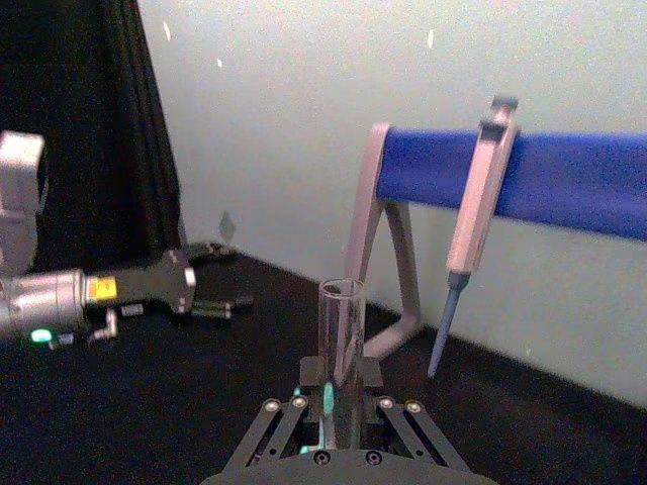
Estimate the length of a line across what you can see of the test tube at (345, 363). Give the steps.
True span ~ 1.3 cm
Edges: (323, 363), (359, 364)
Span in the image = sqrt((359 - 323)**2 + (364 - 363)**2) = 36 px
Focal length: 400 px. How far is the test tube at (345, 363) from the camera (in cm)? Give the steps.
Distance = focal length * true span / span in the image = 400 * 1.3 / 36 = 14.4 cm
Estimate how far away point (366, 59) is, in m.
0.513
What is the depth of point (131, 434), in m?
0.379
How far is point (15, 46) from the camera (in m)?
0.758
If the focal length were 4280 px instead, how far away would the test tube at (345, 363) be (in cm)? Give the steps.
Distance = focal length * true span / span in the image = 4280 * 1.3 / 36 = 154.6 cm
